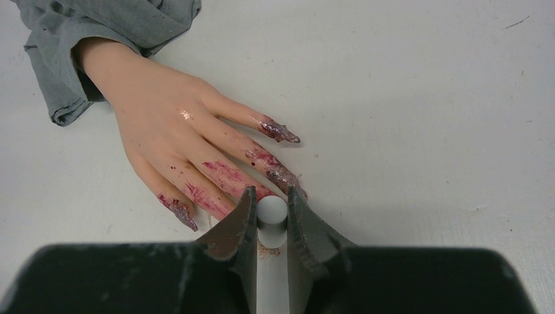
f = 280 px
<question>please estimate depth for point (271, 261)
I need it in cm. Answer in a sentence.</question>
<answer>The range from the camera to point (271, 261) is 17.3 cm.</answer>
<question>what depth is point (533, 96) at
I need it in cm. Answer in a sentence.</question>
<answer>From the look of it, point (533, 96) is 15.4 cm from the camera.</answer>
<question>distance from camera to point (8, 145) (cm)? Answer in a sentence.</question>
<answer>The range from the camera to point (8, 145) is 32.4 cm.</answer>
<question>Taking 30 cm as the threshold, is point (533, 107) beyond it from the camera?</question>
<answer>No.</answer>
